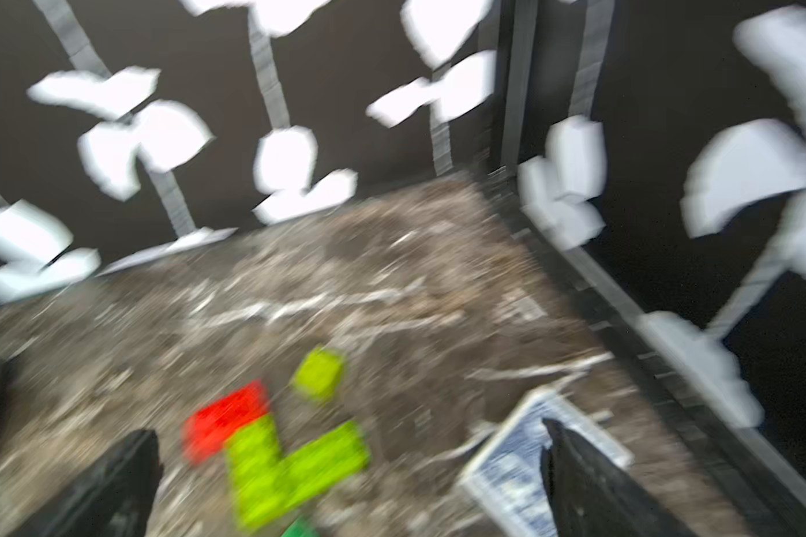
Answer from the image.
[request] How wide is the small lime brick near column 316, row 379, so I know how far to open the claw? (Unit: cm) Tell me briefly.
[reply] About 3.7 centimetres across.
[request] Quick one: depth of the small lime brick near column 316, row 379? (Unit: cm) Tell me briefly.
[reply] 34.4 centimetres or so.
